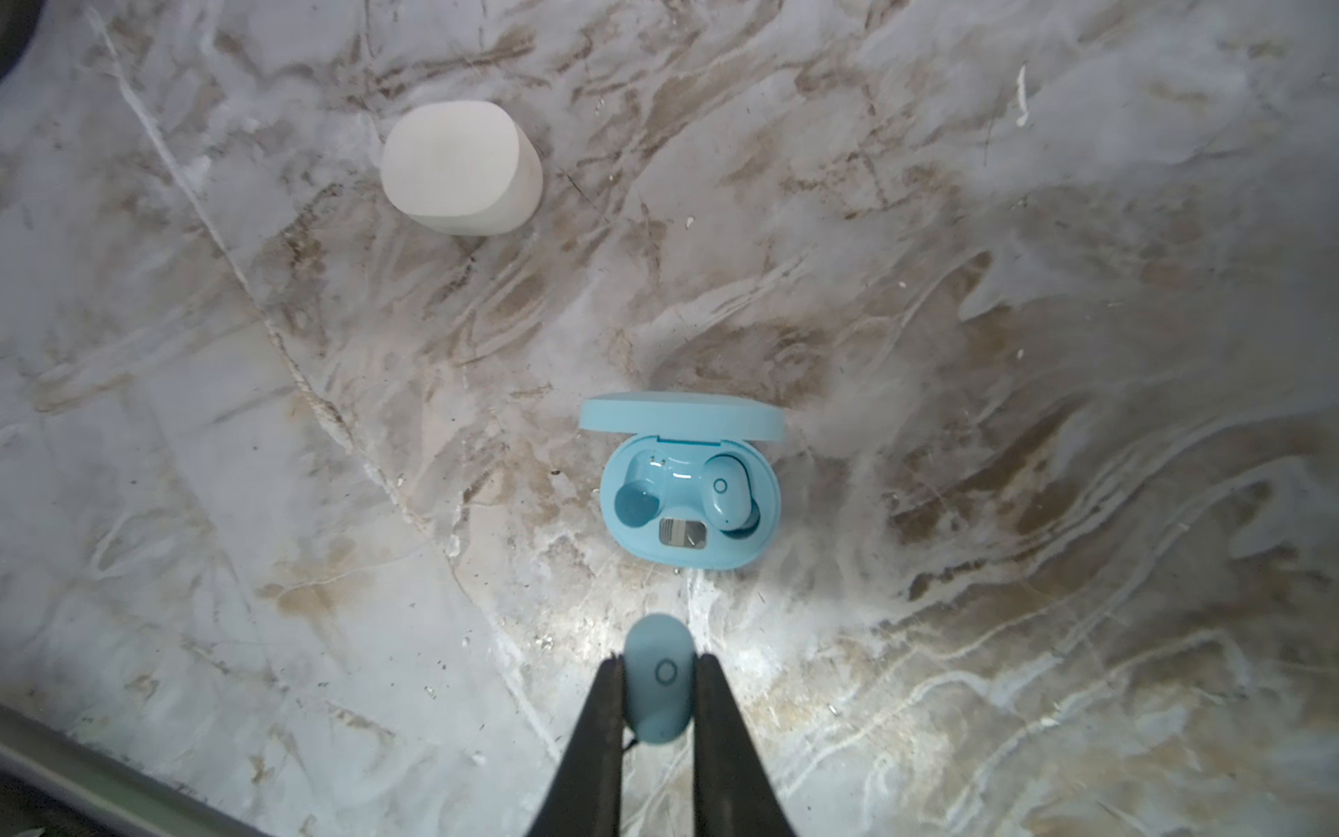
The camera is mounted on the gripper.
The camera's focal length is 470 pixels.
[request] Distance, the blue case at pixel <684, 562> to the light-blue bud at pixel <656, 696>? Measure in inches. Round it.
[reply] Estimated: 3 in.
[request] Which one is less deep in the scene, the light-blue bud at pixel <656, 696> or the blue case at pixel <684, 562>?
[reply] Should be the light-blue bud.
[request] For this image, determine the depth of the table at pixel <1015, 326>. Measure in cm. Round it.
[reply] 15 cm, roughly.
